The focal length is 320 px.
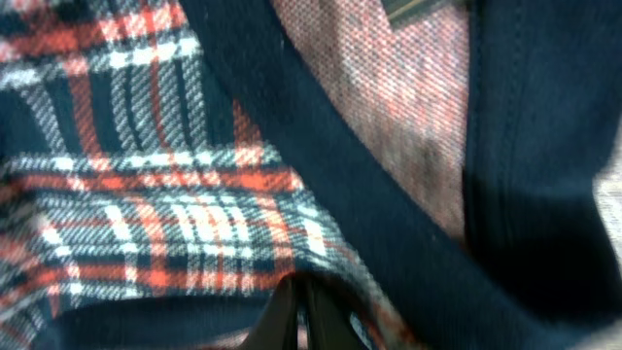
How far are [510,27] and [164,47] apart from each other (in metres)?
0.072

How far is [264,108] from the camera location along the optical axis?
7.1cm

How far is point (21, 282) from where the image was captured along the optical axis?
0.094m

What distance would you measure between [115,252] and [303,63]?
76mm

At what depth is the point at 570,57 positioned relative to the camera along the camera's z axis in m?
0.061

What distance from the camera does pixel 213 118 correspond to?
73 millimetres

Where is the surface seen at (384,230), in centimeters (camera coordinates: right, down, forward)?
(1.8, 1.4, 7.5)

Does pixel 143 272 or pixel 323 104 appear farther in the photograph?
pixel 143 272

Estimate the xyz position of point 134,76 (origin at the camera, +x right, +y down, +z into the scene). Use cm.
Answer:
(-4.0, -2.2, 7.2)

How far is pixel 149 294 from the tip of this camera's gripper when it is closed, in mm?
48

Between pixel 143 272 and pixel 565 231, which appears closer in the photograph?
pixel 565 231

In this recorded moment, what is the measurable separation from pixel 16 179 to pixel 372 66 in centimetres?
9.9

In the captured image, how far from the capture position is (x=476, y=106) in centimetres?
6.8

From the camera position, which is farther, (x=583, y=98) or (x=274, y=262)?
(x=274, y=262)

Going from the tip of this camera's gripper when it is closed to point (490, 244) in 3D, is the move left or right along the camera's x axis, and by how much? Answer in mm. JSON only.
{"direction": "right", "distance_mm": 45}

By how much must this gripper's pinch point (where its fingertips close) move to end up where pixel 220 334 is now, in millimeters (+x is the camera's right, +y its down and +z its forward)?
(-27, 15, 3)

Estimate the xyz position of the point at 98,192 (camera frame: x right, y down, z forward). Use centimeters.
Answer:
(-5.6, 0.5, 8.3)

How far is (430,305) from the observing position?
78 millimetres

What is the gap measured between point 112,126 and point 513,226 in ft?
0.324

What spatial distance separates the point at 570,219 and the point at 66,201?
0.416ft

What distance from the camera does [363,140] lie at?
73 millimetres

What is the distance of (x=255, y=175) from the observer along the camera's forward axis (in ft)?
0.245

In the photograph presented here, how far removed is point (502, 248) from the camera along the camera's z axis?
7.6cm

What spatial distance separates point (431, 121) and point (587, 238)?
0.149 feet
